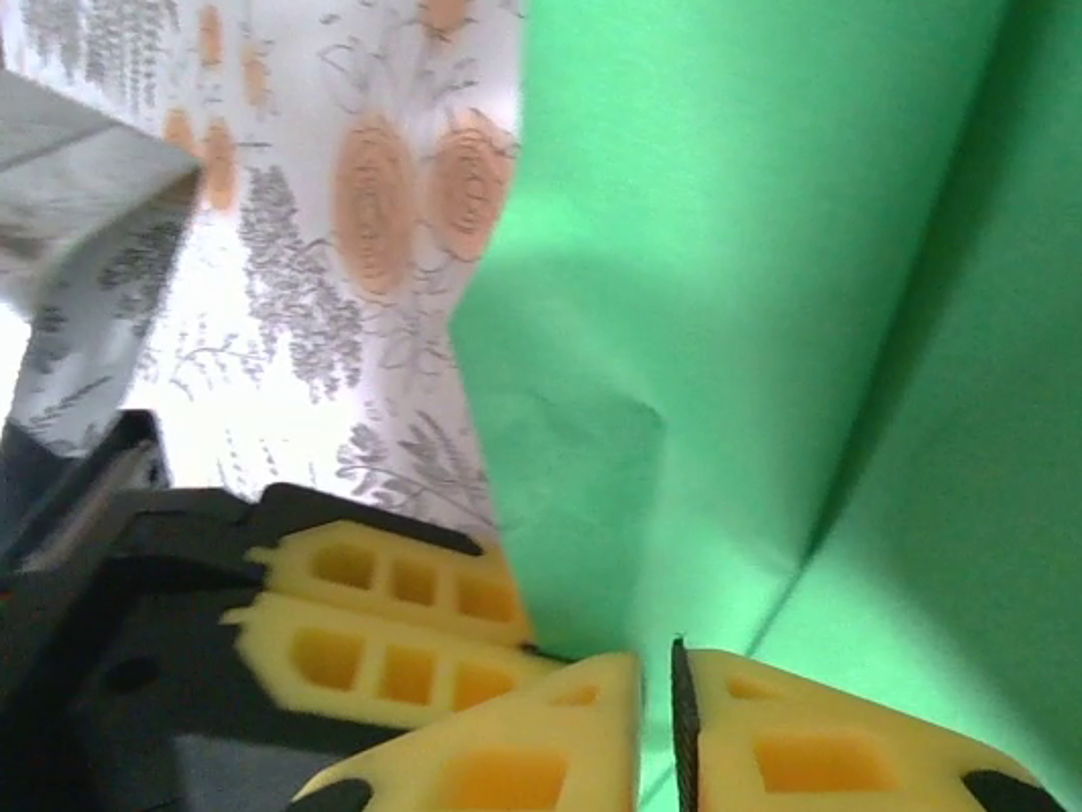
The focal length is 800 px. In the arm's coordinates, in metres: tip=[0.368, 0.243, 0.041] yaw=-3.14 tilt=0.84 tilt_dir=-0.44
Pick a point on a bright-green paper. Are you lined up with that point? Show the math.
Bright-green paper: pixel (1042, 497)
Going straight down, the gripper lands at: (804, 615)
Offset right in the picture ≈ 0.032 m
Offset up in the picture ≈ 0.022 m
Picture right, in the arm's axes = (cos(yaw), sin(yaw)) = (cos(-3.14), sin(-3.14)) = (-1.000, -0.002)
Picture up, in the arm's axes = (-sin(yaw), cos(yaw)) = (0.002, -1.000)
Move = offset right × picture right + offset up × picture up = 0.032 × (-1.000, -0.002) + 0.022 × (0.002, -1.000) = (-0.032, -0.022) m
Target = tip + move = (0.368, 0.243) + (-0.032, -0.022) = (0.336, 0.221) m
Distance to move = √((-0.032)² + (-0.022)²) = 0.039 m
Lined up (within 0.02 m)? 0.039 ≥ 0.02, so no
